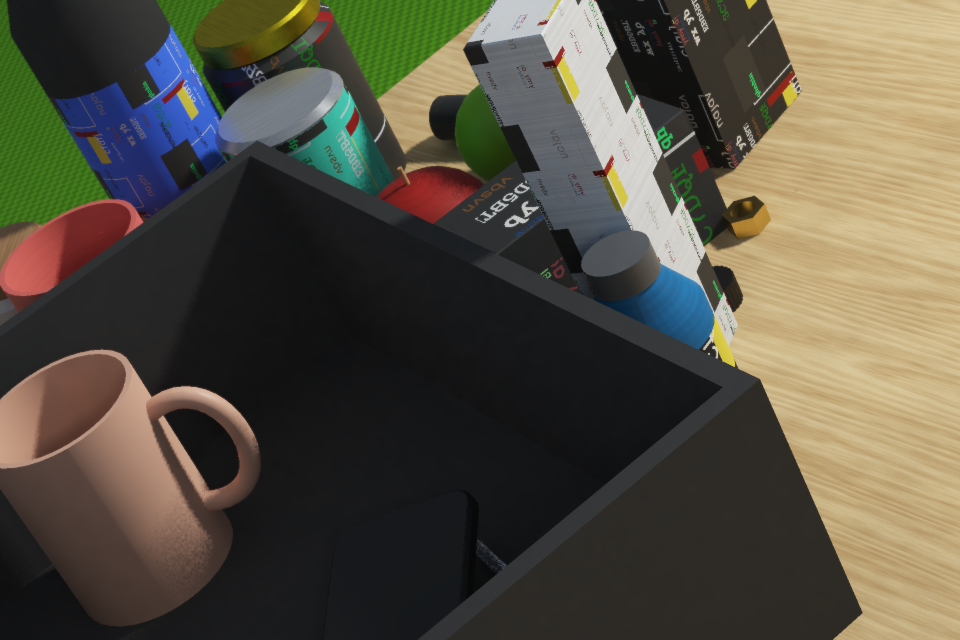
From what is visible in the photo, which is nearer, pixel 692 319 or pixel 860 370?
pixel 692 319

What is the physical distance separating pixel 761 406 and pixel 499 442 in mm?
256

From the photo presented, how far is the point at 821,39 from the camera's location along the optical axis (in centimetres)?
121.4

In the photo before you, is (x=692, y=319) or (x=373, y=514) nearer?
(x=692, y=319)

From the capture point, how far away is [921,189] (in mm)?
1063

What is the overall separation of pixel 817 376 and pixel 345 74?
372mm

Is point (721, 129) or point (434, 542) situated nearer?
point (434, 542)

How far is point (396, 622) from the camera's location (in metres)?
0.919

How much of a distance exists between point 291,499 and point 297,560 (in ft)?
0.158

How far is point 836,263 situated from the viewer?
41.09 inches

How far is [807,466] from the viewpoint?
93.7 cm

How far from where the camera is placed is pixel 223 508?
1047mm

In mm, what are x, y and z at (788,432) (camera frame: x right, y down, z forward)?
(132, 48, 960)

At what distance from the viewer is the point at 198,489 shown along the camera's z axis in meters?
1.042

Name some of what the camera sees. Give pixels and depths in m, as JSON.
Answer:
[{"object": "mug", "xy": [118, 484], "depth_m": 1.001}, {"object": "box", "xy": [584, 137], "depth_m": 0.929}]

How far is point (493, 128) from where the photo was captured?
118.4 cm

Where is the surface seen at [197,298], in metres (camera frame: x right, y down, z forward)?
(-0.140, -0.011, 1.111)

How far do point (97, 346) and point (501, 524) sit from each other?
234 mm
